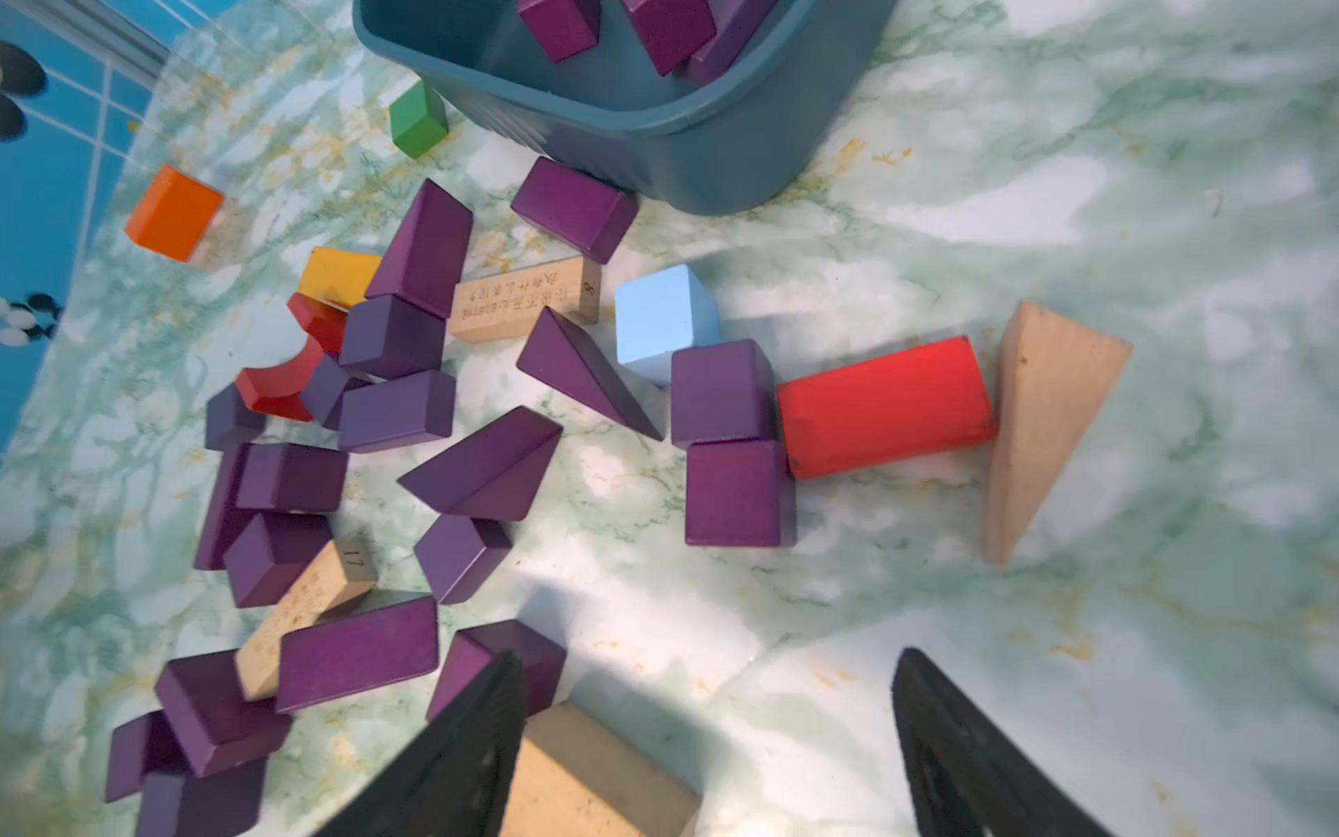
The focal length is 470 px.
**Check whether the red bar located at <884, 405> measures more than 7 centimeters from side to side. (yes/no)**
no

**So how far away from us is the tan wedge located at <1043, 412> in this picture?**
11.8 centimeters

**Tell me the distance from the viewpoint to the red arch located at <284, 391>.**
25.0 centimeters

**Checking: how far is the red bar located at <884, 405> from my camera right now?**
14.6 centimeters

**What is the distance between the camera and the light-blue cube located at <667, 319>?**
16.3 centimeters

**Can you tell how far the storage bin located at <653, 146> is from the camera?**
15.2 centimeters

